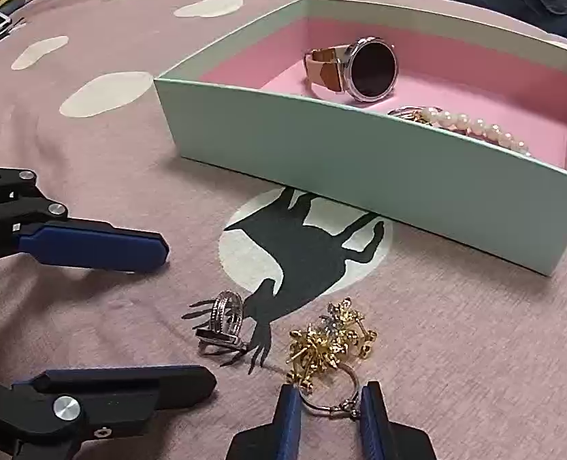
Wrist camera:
the surface at (x=261, y=46) camera range ... 10 inches.
distance from the surface at (x=163, y=30) to the surface at (x=416, y=386) ... 15 inches.
range offset the surface at (x=163, y=30) behind the surface at (x=416, y=386) ... 9 inches.
Euclidean the surface at (x=428, y=215)–the surface at (x=304, y=403) ... 3 inches.
the surface at (x=514, y=163) depth estimate ... 5 inches.
range to the surface at (x=386, y=168) ... 6 inches.
the surface at (x=428, y=215) depth from viewpoint ... 6 inches.
straight-line distance the surface at (x=514, y=163) to the surface at (x=261, y=46) ... 7 inches.
